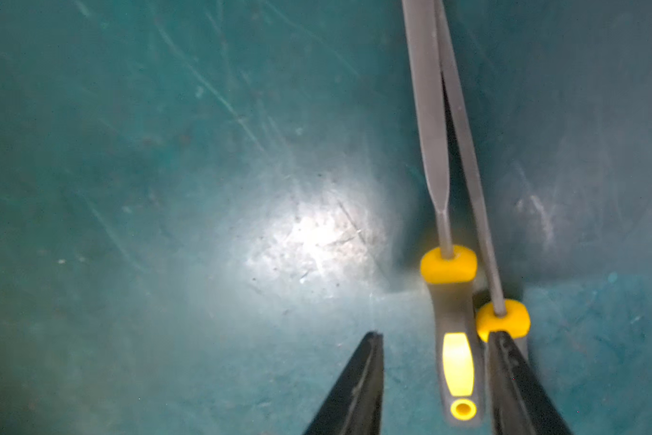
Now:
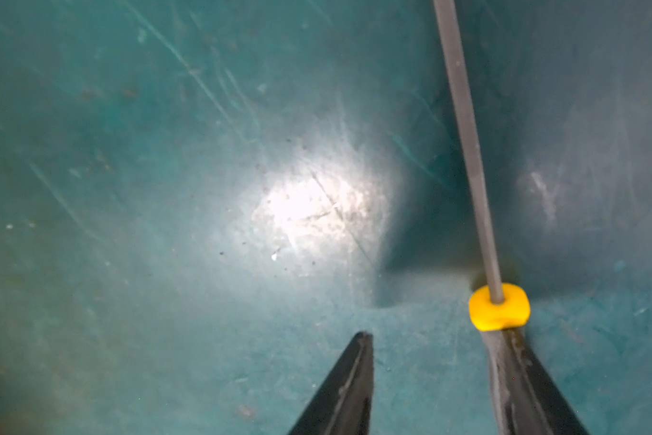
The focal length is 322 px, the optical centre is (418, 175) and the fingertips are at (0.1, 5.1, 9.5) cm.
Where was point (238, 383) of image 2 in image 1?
[261, 407]
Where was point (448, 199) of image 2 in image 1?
[457, 222]
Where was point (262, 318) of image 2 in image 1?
[288, 340]
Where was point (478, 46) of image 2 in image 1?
[480, 93]
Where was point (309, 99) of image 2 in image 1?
[338, 139]
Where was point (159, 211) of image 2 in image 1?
[200, 242]
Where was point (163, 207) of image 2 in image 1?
[204, 239]
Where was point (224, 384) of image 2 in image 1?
[248, 410]
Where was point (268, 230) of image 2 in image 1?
[298, 256]
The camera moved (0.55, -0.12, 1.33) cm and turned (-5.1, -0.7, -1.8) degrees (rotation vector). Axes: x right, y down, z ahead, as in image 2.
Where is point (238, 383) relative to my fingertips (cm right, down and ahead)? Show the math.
In image 1: (261, 407)
Lens distortion: small
With the camera's turn undone = (261, 407) rotated by (5.1, 0.7, 1.8) degrees = (268, 360)
Parallax in x = 268 - 238 = 30 px
Pixels from centre = 268 - 418 = -150 px
Depth = (focal length * move right - pixels from centre * move ahead) / parallax = (322 * 0.55 - (-150) * 1.33) / 30 = (177.1 - (-199.5)) / 30 = 376.6 / 30 = 12.6 cm
Right of the camera ≈ -7.1 cm
Down from the camera ≈ 7.6 cm
Offset = (right, down, depth) - fingertips = (-7.1, 7.6, 12.6) - (0.1, 5.1, 9.5) = (-7.2, 2.5, 3.1) cm
Would closing now pinch that exact spot? no
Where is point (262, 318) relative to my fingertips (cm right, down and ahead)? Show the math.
In image 1: (288, 340)
Lens distortion: small
With the camera's turn undone = (288, 340) rotated by (5.1, 0.7, 1.8) degrees = (293, 301)
Parallax in x = 293 - 262 = 31 px
Pixels from centre = 293 - 418 = -125 px
Depth = (focal length * move right - pixels from centre * move ahead) / parallax = (322 * 0.55 - (-125) * 1.33) / 31 = (177.1 - (-166.25)) / 31 = 343.35 / 31 = 11.1 cm
Right of the camera ≈ -5.4 cm
Down from the camera ≈ 4.6 cm
Offset = (right, down, depth) - fingertips = (-5.4, 4.6, 11.1) - (0.1, 5.1, 9.5) = (-5.5, -0.5, 1.6) cm
Would closing now pinch that exact spot? no
